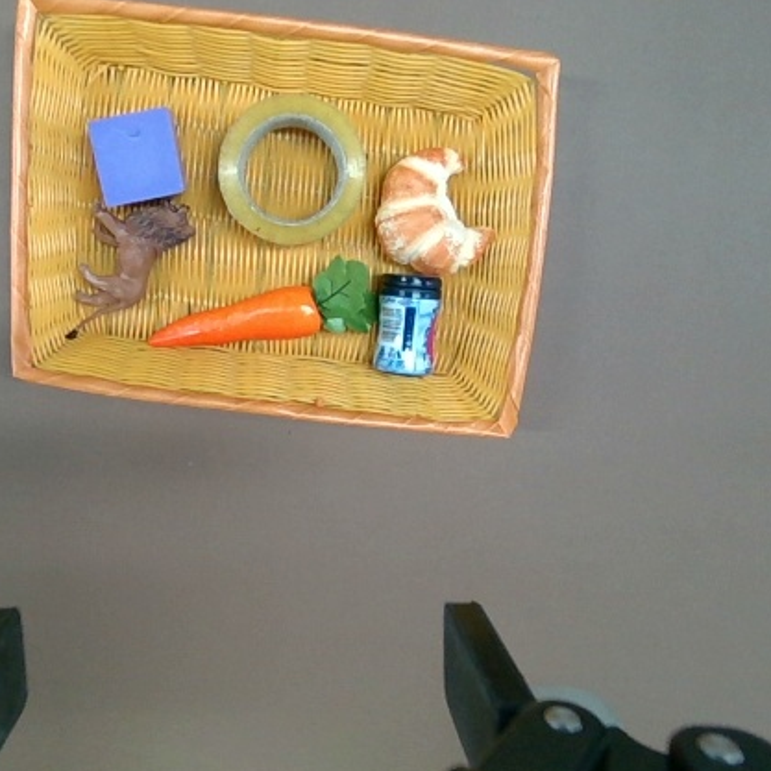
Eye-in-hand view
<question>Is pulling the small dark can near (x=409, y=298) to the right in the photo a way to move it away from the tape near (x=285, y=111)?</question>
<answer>Yes</answer>
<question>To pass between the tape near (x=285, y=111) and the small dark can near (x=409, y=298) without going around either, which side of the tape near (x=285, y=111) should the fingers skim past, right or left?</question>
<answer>Right</answer>
